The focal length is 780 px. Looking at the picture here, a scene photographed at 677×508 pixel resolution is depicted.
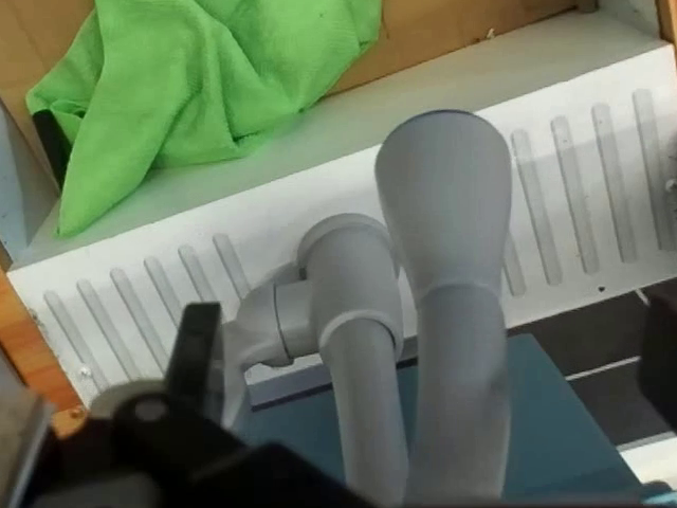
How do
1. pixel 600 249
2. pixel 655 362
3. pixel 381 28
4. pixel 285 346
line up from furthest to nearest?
1. pixel 381 28
2. pixel 600 249
3. pixel 285 346
4. pixel 655 362

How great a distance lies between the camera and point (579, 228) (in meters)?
0.379

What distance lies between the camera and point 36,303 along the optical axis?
0.395 metres

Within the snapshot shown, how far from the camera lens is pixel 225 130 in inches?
15.83

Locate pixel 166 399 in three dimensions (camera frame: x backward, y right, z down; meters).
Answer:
(-0.116, -0.026, 0.022)

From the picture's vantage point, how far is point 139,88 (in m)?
0.394

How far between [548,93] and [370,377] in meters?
0.155

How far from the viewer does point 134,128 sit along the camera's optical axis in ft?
1.294

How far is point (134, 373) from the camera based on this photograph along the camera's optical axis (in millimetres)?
413

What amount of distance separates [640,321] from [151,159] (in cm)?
25.6

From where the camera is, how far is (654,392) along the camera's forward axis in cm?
16.0

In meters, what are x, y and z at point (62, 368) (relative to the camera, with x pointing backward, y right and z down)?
(-0.413, -0.149, 0.062)

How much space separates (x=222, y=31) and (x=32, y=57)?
117mm

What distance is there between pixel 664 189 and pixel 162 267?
0.802ft

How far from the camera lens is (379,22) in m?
0.425

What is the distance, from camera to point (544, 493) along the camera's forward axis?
0.255 metres

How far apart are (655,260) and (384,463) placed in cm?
19.8

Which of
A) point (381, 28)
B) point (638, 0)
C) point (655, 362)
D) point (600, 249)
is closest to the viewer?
point (655, 362)

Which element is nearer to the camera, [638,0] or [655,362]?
[655,362]

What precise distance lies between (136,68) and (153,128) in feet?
0.109

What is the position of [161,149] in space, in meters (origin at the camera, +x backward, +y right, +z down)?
(-0.411, -0.095, -0.056)

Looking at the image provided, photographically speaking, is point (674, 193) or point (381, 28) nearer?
point (674, 193)
